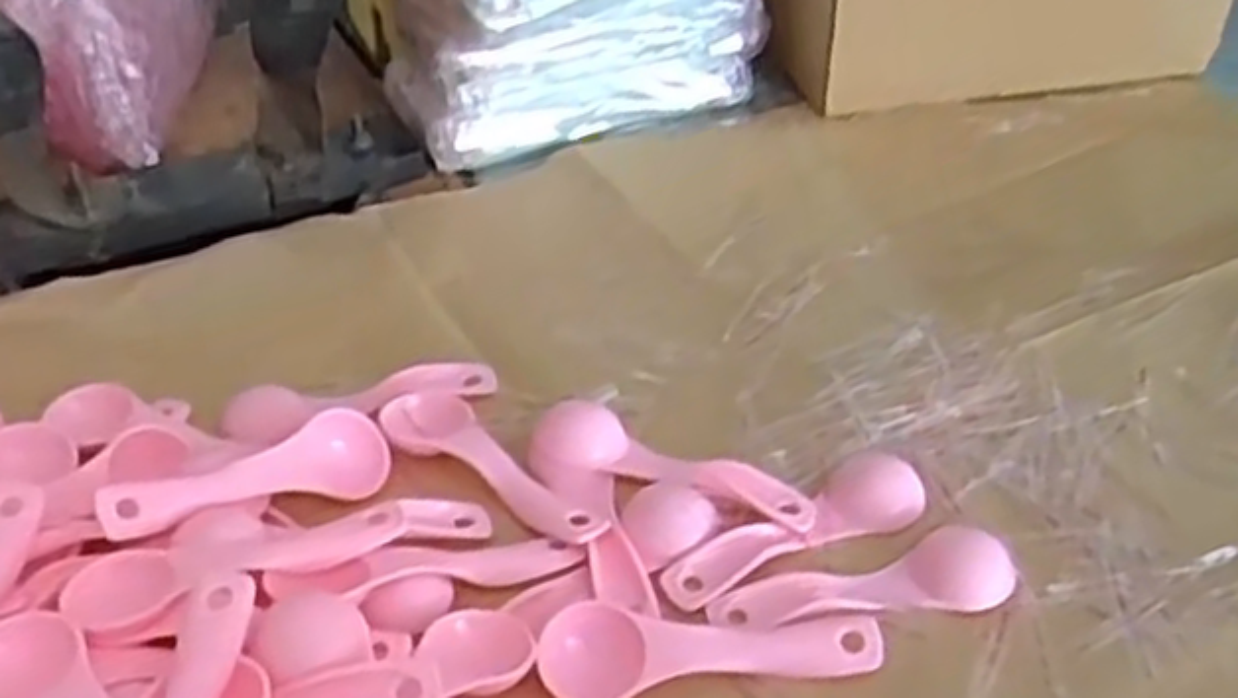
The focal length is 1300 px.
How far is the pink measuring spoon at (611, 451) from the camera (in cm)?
49.2
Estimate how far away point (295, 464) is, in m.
0.47
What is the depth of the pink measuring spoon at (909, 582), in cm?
45.3
